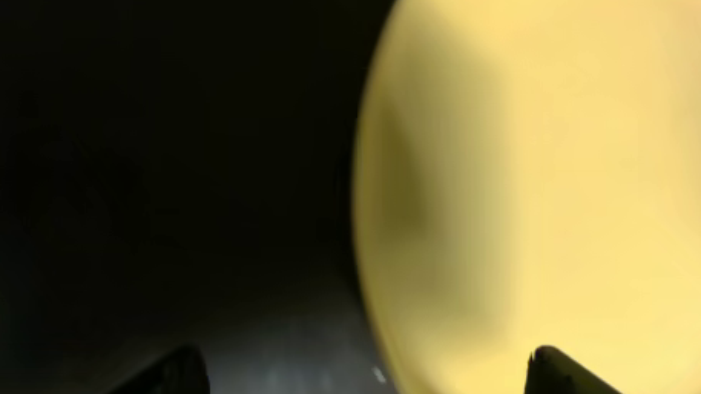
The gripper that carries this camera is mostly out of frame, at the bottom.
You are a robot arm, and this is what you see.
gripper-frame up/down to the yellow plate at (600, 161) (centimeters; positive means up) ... 1.7
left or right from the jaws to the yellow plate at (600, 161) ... right
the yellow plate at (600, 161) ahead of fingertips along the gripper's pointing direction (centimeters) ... 6.7
